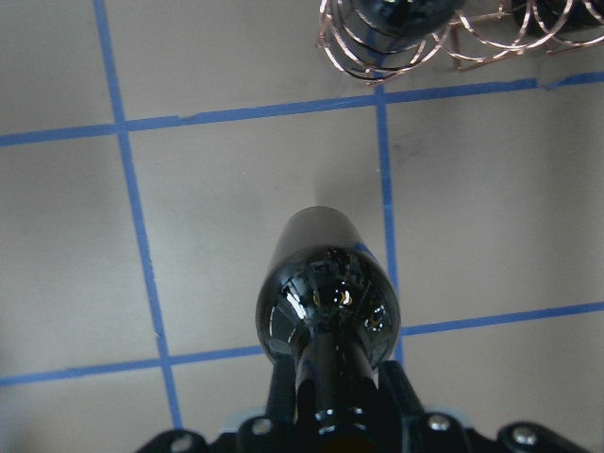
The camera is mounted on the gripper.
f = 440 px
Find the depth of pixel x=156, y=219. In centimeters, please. 42.2 centimeters
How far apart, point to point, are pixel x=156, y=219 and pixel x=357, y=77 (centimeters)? 23.1 centimeters
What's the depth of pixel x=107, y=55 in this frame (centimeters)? 38.9 centimeters
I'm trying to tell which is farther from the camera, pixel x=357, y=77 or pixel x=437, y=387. Pixel x=437, y=387
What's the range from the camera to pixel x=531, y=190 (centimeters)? 43.5 centimeters
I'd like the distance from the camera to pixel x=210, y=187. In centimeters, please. 41.8 centimeters
